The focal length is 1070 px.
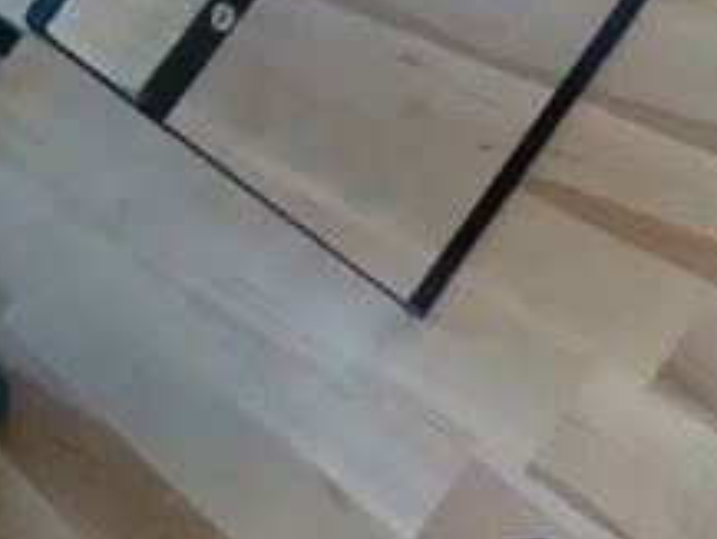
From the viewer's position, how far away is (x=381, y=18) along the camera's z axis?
0.532m

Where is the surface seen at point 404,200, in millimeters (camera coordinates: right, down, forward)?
(21, -29, 466)

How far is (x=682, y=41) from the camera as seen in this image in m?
0.418

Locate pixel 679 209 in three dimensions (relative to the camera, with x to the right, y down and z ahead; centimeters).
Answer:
(11.6, -2.2, 38.2)

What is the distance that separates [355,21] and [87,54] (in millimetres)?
217

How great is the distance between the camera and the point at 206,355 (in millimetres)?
491

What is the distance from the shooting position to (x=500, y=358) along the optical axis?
1.303 feet

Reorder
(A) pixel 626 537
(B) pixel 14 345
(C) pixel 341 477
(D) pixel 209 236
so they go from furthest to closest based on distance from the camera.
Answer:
1. (B) pixel 14 345
2. (D) pixel 209 236
3. (C) pixel 341 477
4. (A) pixel 626 537

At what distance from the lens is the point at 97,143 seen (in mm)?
621

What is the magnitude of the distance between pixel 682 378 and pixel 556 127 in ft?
0.428

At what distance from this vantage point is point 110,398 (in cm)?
51.6

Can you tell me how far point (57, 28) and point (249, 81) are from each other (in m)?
0.220

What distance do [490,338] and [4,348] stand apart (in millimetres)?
284

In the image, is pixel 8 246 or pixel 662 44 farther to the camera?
pixel 8 246

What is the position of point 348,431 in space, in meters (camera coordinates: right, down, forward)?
(-0.003, 0.063, 0.424)

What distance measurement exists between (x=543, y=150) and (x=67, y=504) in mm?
260

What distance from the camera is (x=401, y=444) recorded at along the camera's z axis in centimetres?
40.5

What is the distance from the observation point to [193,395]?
0.484 m

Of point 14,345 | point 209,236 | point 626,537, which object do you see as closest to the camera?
point 626,537

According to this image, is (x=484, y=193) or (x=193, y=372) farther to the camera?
(x=193, y=372)

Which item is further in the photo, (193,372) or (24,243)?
(24,243)

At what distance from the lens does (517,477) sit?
1.209ft

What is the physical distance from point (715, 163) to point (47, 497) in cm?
32.7
